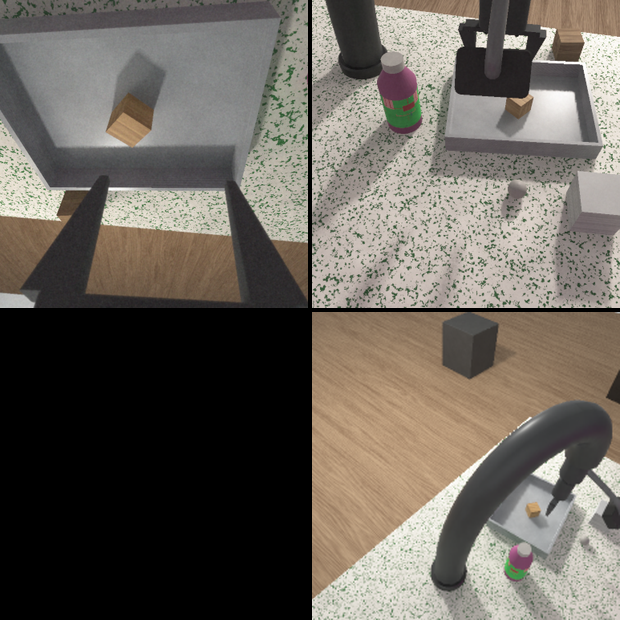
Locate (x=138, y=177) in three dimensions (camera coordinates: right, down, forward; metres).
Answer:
(-0.019, 0.028, 0.310)

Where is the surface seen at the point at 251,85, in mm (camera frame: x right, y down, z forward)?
(80, -57, 210)

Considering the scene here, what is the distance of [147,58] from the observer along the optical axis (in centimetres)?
21.6

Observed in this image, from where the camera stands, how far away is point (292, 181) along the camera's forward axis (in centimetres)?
32.2

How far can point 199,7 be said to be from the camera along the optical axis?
18.5 cm

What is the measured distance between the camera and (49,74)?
236 mm

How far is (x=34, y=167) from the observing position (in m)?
0.29

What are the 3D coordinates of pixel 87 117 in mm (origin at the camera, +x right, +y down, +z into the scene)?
(-69, -38, 269)

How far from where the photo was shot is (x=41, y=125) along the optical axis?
0.923ft

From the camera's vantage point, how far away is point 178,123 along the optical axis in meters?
0.27

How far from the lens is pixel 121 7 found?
0.19 m

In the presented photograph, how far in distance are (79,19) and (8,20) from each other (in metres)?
0.06

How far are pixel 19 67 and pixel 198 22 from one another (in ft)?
0.54

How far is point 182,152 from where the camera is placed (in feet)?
0.97

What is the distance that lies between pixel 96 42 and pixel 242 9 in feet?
0.37
